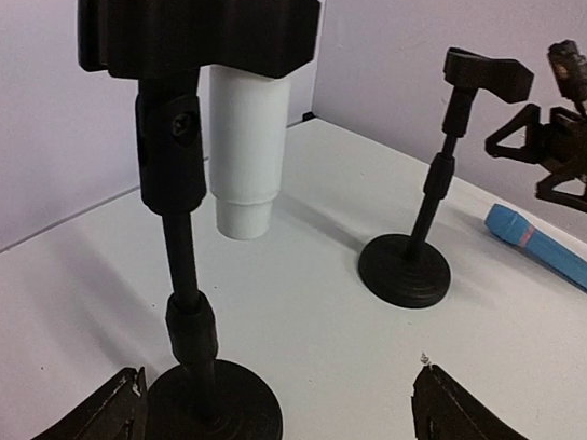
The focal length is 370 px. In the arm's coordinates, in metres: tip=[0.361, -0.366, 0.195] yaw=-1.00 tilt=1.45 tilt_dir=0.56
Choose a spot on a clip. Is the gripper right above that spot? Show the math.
Clip: at (199, 25)
Where the gripper would land: below the image
Error right in the image: about -0.031 m
Error up in the image: about 0.055 m
Image right, in the arm's axes = (cos(yaw), sin(yaw)) = (cos(-1.00), sin(-1.00)) = (0.540, -0.841)
Image up, in the arm's axes = (-sin(yaw), cos(yaw)) = (0.841, 0.540)
Move = error right * image right + error up * image up = -0.031 * (0.540, -0.841) + 0.055 * (0.841, 0.540) = (0.030, 0.056) m
New position = tip + move = (0.361, -0.366) + (0.030, 0.056) = (0.391, -0.310) m
Distance to move = sqrt(0.030^2 + 0.056^2) = 0.064 m
Lined up (within 0.02 m)? 0.064 >= 0.02, so no
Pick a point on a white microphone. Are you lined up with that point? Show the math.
White microphone: at (249, 111)
Where the gripper would land: below the image
Error right in the image: about -0.017 m
Error up in the image: about 0.080 m
Image right, in the arm's axes = (cos(yaw), sin(yaw)) = (cos(-1.00), sin(-1.00)) = (0.540, -0.841)
Image up, in the arm's axes = (-sin(yaw), cos(yaw)) = (0.841, 0.540)
Move = error right * image right + error up * image up = -0.017 * (0.540, -0.841) + 0.080 * (0.841, 0.540) = (0.058, 0.057) m
New position = tip + move = (0.361, -0.366) + (0.058, 0.057) = (0.419, -0.309) m
Distance to move = sqrt(0.058^2 + 0.057^2) = 0.081 m
Lined up (within 0.02 m)? 0.081 >= 0.02, so no
